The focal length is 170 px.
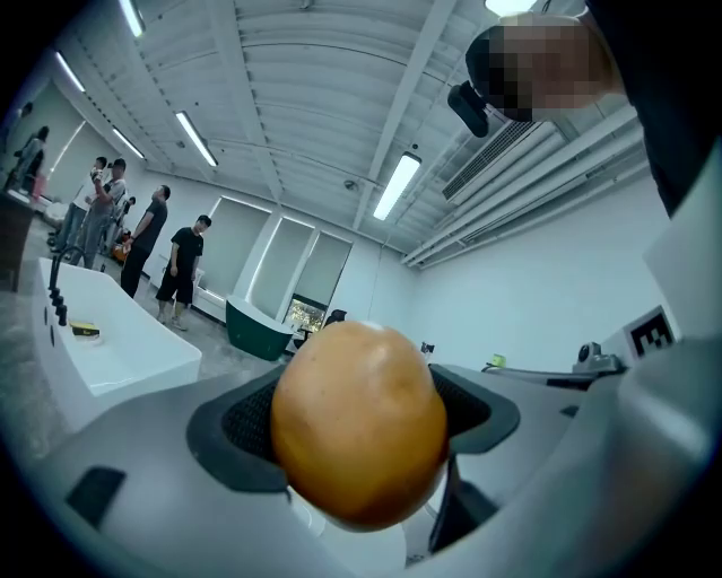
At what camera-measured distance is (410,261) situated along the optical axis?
3.423m

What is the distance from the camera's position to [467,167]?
4.066 ft

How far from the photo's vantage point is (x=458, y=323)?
193.9 centimetres

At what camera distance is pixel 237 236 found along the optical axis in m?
3.075

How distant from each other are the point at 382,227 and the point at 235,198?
11.171ft

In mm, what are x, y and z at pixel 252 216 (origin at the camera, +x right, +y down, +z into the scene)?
(-2350, -1574, 3171)

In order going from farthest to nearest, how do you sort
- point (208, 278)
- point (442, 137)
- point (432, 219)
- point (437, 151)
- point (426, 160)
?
point (208, 278) > point (432, 219) > point (426, 160) > point (437, 151) > point (442, 137)

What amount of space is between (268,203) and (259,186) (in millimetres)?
412

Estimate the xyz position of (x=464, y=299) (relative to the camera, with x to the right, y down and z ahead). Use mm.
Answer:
(1325, 141, 1982)

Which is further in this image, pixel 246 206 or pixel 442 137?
pixel 246 206

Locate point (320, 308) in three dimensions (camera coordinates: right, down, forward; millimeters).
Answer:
(-801, 391, 3299)

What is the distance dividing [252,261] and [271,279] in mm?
546

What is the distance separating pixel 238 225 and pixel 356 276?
9.148 feet

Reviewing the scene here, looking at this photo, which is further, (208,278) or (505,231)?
(208,278)

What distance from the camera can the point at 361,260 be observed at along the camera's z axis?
343.2 cm

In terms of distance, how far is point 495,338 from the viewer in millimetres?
1360

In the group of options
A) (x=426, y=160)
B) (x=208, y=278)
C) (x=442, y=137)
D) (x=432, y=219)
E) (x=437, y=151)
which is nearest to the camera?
(x=442, y=137)

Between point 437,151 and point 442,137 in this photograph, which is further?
point 437,151

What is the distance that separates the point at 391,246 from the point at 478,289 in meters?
1.934

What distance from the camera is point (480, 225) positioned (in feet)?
5.354

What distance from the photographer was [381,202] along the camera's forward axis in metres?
2.022

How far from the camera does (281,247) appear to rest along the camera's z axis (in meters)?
3.252

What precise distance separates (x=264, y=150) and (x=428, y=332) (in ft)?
11.987
